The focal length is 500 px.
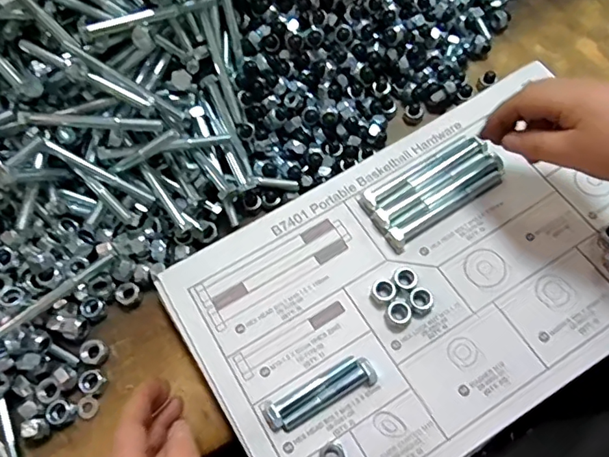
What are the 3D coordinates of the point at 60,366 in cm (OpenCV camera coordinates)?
(-18.8, 10.6, 38.8)

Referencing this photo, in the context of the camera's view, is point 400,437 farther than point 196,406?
No

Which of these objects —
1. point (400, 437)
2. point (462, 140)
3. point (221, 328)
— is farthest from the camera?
point (462, 140)

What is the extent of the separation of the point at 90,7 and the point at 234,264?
0.224 m

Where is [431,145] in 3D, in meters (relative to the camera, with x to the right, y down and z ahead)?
(0.109, -0.071, 0.432)

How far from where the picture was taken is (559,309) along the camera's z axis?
368mm

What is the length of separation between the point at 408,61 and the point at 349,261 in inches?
7.82

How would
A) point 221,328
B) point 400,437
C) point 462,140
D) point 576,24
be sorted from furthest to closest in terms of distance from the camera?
point 576,24 > point 462,140 > point 221,328 > point 400,437

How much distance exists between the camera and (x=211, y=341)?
37.0 cm

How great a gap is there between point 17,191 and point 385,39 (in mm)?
330

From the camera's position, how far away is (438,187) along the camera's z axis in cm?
40.9

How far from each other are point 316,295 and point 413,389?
3.78 inches

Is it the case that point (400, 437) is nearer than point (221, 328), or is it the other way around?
point (400, 437)

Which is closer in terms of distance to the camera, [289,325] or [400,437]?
[400,437]

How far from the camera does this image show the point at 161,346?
1.289 feet

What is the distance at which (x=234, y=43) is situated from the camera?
439mm

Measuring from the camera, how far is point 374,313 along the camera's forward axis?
0.375 metres

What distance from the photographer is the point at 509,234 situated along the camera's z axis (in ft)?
1.302

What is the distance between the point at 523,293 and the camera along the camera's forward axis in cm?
37.5

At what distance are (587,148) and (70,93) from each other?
0.382 meters

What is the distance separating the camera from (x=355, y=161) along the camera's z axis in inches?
17.27

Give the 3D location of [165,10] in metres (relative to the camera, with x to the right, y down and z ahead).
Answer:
(-0.109, -0.171, 0.397)

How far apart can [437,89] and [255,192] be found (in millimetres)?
191
